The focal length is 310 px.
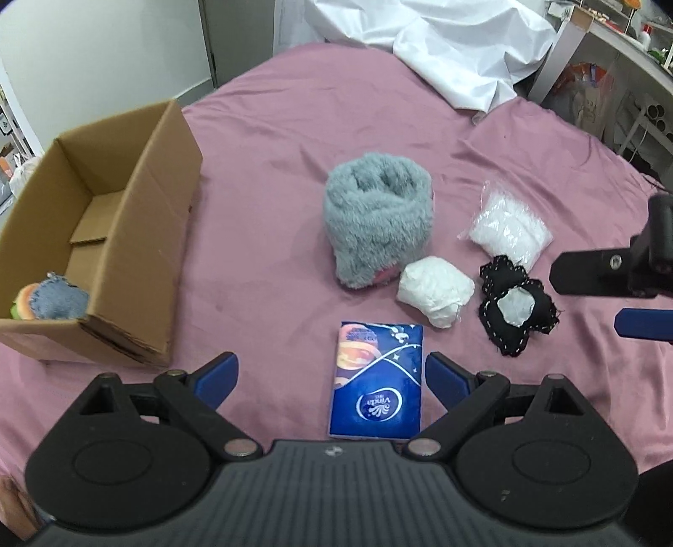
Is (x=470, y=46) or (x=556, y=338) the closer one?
(x=556, y=338)

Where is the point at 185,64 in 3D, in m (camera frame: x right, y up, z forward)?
(-0.694, 1.024, 1.094)

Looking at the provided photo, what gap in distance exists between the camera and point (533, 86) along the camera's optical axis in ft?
1.635

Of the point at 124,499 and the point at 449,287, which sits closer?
the point at 124,499

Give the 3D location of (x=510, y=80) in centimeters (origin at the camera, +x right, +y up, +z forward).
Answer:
(36.3, 41.0, 46.3)

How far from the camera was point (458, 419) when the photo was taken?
69mm

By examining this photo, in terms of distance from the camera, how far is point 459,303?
0.598 ft

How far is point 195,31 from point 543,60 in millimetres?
1425

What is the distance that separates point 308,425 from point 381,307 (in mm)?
91

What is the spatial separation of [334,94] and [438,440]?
423 millimetres

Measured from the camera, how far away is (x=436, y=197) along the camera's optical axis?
0.874 feet

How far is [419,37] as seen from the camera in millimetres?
454

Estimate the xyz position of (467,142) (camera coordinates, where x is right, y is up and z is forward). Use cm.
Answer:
(14.9, 15.3, 29.9)

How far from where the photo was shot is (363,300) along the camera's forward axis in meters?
0.214

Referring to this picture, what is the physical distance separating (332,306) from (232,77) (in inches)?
60.06

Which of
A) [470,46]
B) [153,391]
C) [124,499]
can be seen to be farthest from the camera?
[470,46]

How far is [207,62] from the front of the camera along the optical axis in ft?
3.928

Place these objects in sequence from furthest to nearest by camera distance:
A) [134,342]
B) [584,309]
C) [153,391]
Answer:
1. [584,309]
2. [134,342]
3. [153,391]

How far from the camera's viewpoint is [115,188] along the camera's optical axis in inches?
10.61

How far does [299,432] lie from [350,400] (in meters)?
0.039

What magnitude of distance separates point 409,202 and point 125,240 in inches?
6.74

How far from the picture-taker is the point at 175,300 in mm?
219

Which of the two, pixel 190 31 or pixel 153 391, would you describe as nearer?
pixel 153 391
